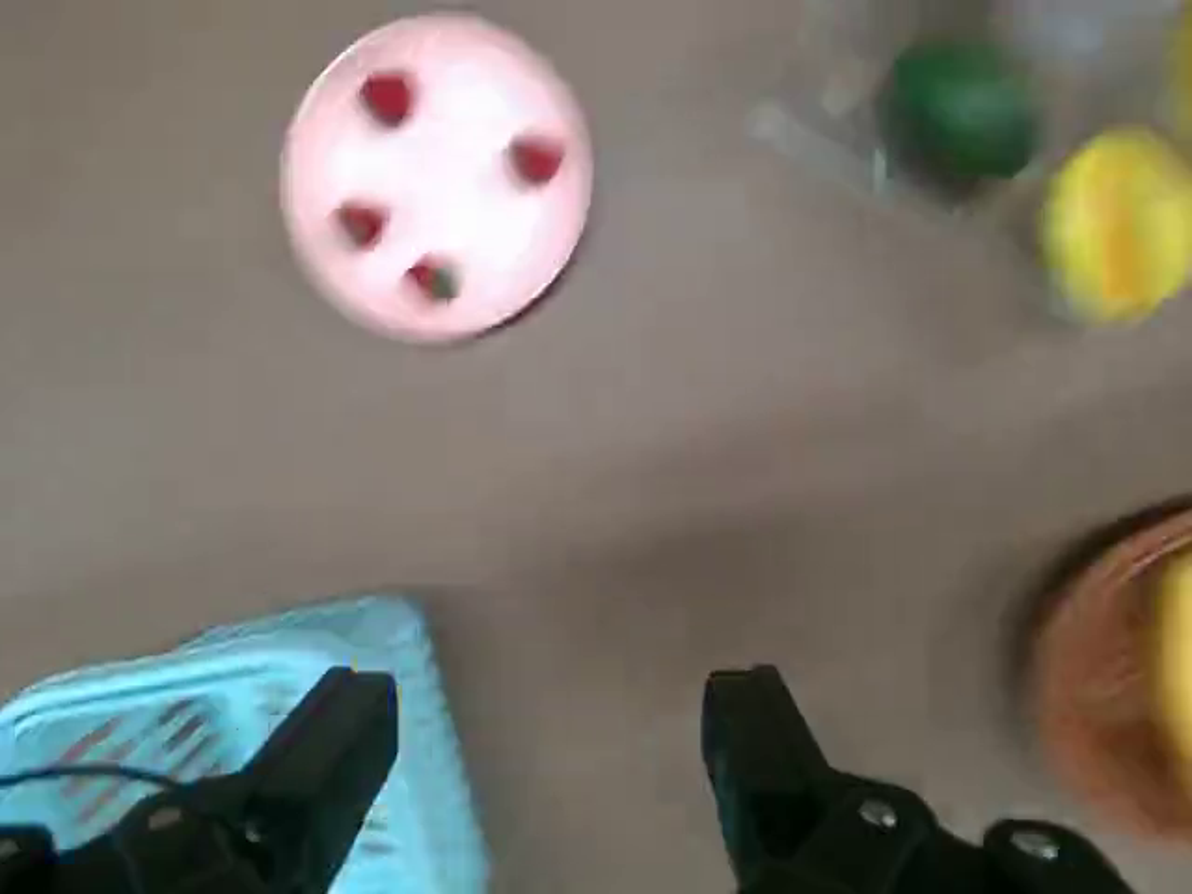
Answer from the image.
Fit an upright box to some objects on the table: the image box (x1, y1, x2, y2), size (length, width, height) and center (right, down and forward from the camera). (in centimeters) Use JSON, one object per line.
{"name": "pink plate", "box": [281, 15, 592, 343], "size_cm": [20.4, 19.5, 2.2], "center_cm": [-10.7, -17.6, 48.3]}

